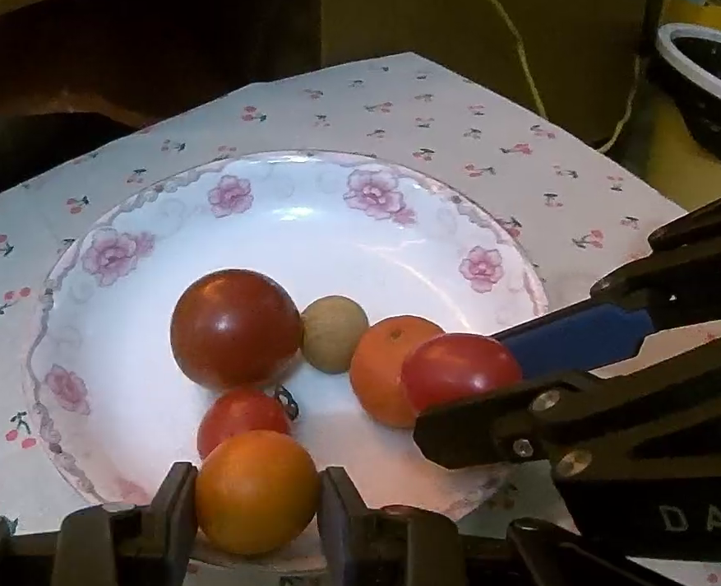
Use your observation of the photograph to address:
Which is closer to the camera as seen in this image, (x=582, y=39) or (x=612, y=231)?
(x=612, y=231)

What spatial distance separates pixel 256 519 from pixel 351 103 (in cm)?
28.5

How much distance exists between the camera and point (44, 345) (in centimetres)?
19.0

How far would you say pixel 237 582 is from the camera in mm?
168

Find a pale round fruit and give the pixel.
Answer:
[334, 332]

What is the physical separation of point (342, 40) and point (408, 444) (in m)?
0.302

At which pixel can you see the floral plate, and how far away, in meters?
(304,213), 0.265 meters

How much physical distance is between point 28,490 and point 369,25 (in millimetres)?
360

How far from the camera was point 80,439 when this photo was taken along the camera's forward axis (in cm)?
17.2

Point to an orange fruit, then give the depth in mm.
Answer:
[258, 492], 137 mm

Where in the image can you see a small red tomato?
[243,418]

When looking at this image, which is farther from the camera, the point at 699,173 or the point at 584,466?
the point at 699,173

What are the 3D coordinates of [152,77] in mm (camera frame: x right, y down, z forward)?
(-135, -147, 378)

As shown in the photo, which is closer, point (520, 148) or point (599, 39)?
point (520, 148)

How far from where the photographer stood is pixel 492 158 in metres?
0.329

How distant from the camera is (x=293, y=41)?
0.406m

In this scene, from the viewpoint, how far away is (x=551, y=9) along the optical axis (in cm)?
49.2

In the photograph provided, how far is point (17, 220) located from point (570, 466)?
28.8 cm

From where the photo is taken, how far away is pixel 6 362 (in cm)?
21.8

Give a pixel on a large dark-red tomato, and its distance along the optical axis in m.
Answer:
(238,327), 0.181 m

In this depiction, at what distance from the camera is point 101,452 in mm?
173

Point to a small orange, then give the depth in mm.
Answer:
(390,365), 187 mm

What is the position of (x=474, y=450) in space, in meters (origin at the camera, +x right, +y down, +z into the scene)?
(0.029, 0.039, 0.148)
